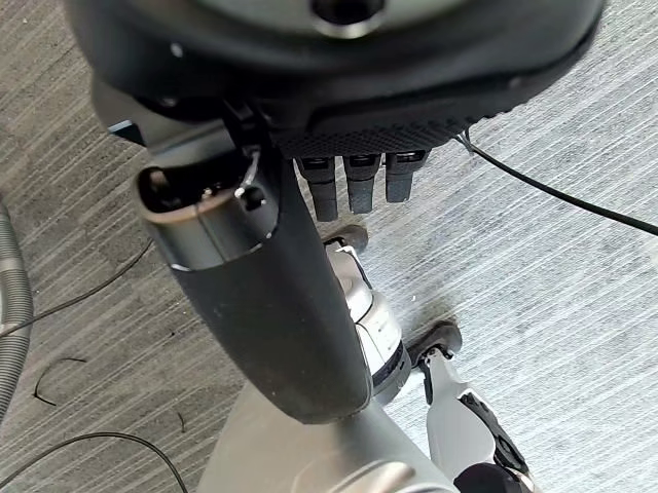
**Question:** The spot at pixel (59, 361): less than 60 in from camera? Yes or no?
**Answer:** Yes.

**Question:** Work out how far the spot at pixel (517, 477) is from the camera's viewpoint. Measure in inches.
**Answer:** 12.0 in.

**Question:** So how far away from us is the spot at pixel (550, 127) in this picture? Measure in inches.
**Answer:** 20.2 in.

